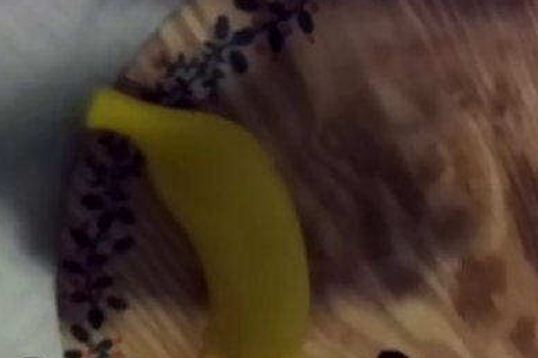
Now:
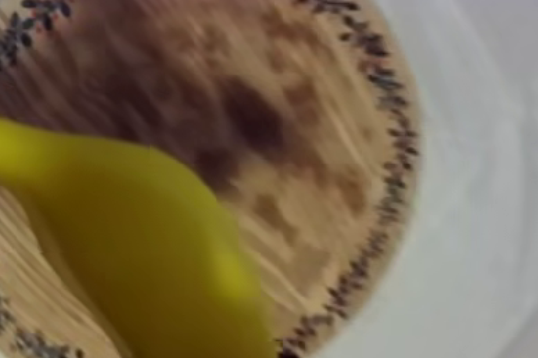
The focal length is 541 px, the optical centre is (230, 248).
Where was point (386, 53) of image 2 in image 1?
out of view
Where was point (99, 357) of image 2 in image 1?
out of view
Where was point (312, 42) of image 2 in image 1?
out of view
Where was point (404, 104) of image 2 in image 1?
out of view
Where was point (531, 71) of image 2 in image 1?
out of view
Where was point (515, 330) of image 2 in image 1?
out of view
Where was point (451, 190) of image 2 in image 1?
out of view
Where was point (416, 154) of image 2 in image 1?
out of view
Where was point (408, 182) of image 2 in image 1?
out of view
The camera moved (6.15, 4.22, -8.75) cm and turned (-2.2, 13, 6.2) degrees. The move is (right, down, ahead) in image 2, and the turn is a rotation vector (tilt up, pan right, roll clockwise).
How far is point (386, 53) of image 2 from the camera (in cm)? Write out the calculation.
In image 1: out of view, so can't triangulate
Depth ≈ 30.2 cm
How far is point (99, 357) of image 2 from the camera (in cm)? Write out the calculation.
In image 1: out of view, so can't triangulate
Depth ≈ 32.4 cm
